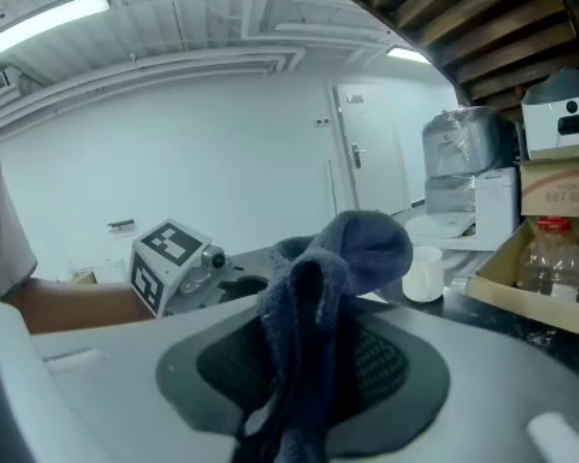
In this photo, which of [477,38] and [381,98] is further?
[381,98]

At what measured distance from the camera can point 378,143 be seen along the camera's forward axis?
2678mm

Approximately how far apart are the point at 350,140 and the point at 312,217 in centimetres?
114.5

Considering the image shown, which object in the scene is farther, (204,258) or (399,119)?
(399,119)

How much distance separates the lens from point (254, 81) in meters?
2.16

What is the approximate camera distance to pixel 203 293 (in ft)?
0.74

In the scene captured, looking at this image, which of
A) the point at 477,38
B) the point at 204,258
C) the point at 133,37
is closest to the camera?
the point at 204,258

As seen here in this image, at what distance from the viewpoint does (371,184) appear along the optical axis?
2737mm

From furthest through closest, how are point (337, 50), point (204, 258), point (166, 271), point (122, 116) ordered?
point (337, 50) > point (122, 116) > point (204, 258) > point (166, 271)

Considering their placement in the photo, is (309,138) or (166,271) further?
(309,138)

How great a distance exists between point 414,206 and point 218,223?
2.81 metres

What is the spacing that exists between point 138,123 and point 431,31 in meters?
3.02

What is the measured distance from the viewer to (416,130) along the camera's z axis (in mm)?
2820

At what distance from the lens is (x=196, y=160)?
217.1 cm

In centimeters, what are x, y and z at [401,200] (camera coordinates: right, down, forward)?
(166.4, -42.1, 290.3)

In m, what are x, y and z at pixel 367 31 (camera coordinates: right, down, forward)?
(0.837, -2.179, 1.619)

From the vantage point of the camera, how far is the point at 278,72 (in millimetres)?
2206

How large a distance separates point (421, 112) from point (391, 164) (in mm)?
1240

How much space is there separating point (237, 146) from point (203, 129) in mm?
430

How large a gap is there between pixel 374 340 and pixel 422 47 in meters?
2.20

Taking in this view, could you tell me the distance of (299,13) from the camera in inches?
58.44

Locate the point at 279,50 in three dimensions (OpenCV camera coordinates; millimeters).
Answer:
(-149, -1887, 1754)

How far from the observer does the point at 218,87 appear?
2073 millimetres
